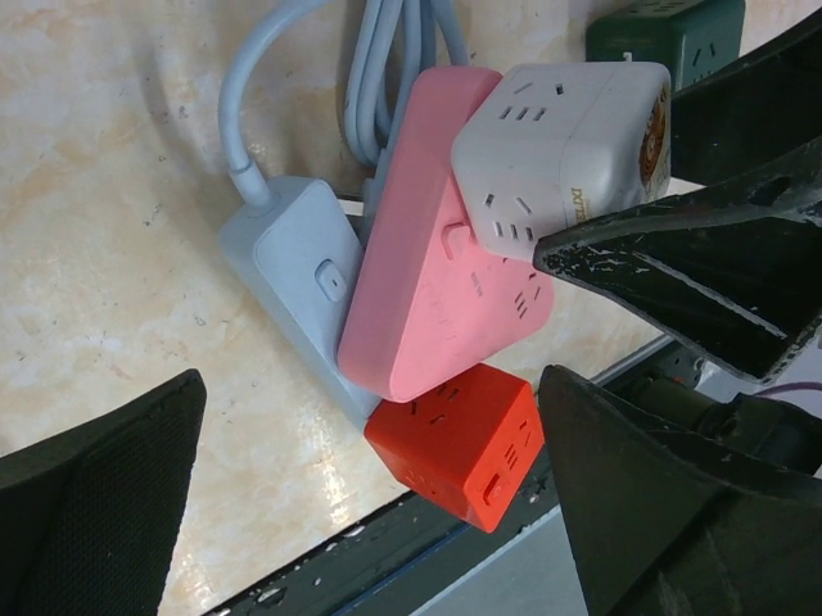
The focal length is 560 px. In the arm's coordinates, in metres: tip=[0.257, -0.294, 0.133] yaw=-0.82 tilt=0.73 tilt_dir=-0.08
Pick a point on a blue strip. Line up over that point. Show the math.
Blue strip: pixel (297, 257)
Spot straight below the gripper: (254, 287)
Error right in the picture ≈ 0.017 m
Error up in the picture ≈ 0.010 m
Picture right, in the arm's axes = (cos(yaw), sin(yaw)) = (cos(-0.82), sin(-0.82)) = (0.682, -0.731)
Picture up, in the arm's axes = (-sin(yaw), cos(yaw)) = (0.731, 0.682)
Move = error right · picture right + error up · picture up = 0.017 · (0.682, -0.731) + 0.010 · (0.731, 0.682) = (0.019, -0.006) m
Goal = tip + move = (0.257, -0.294) + (0.019, -0.006) = (0.276, -0.300) m
Length of the move = √(0.019² + (-0.006)²) = 0.01992 m
Lined up to begin with (within 0.02 m)? 0.01992 < 0.02, so yes
